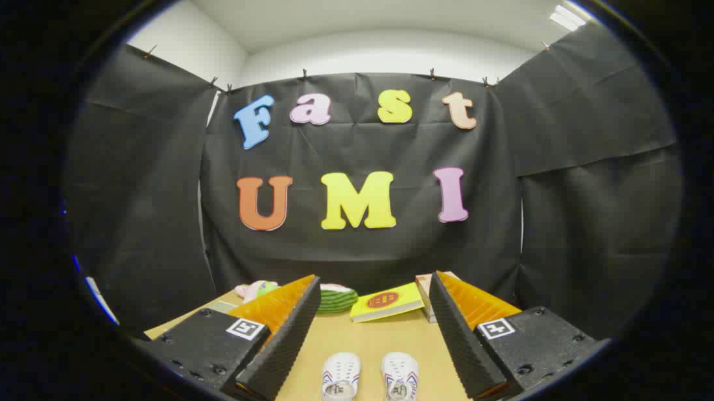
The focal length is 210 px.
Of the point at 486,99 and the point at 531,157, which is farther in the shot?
the point at 486,99

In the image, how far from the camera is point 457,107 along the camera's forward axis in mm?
953

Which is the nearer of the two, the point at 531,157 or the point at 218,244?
the point at 531,157

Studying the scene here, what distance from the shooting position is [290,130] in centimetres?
100.2

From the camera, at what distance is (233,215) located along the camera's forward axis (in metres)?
0.968

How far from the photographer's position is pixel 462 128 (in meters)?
0.951

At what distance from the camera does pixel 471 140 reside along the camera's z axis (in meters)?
0.941

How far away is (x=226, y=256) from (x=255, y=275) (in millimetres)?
220

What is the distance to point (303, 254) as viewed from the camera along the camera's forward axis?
3.142 feet

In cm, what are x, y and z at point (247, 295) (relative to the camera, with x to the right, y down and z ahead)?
(-44.6, 43.3, 66.4)

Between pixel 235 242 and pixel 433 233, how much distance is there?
101.5cm

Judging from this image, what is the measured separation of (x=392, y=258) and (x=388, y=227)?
0.574 feet

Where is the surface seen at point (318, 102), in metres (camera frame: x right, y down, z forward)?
(-0.218, -0.604, 0.998)

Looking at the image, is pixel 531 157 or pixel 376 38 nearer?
pixel 531 157

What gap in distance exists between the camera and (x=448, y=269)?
942mm

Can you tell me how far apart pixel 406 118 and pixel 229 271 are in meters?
1.361

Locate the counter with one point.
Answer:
[370,337]

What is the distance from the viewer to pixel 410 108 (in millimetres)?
978
